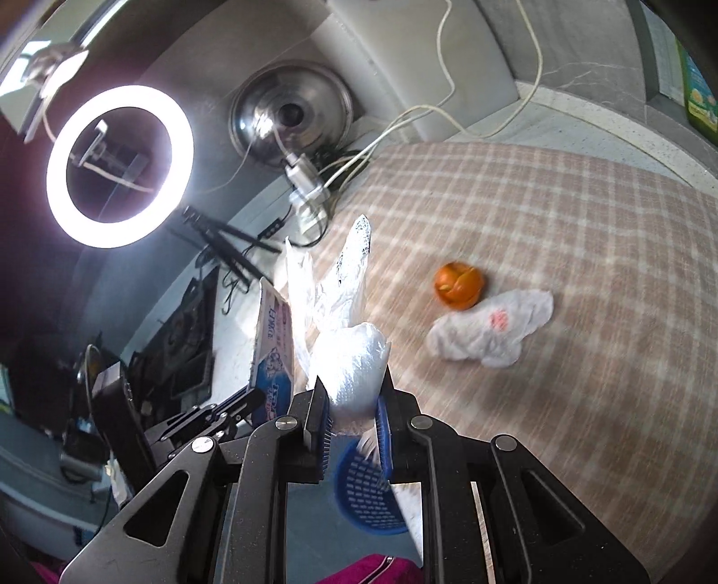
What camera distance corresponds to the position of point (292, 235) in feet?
1.795

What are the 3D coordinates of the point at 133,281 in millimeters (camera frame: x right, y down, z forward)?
(-753, -56, 720)

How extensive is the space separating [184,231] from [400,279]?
0.686 m

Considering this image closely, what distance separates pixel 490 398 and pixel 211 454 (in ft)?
0.688

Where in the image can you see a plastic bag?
(341, 333)

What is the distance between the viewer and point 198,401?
1.438 ft

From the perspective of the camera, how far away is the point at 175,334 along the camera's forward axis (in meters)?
0.592

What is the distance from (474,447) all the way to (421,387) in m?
0.185

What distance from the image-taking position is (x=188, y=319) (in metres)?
0.597

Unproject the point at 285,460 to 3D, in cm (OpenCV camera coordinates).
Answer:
(-2.0, 4.6, 6.7)

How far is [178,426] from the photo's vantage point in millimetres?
209

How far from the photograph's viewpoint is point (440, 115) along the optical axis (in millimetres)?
417

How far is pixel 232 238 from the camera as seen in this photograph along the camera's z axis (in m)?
0.745

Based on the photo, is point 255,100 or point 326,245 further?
point 255,100

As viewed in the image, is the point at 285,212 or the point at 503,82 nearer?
the point at 503,82

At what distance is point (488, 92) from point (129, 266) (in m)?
1.095

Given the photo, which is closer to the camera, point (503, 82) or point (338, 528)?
point (503, 82)

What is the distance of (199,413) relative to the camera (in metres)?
0.225
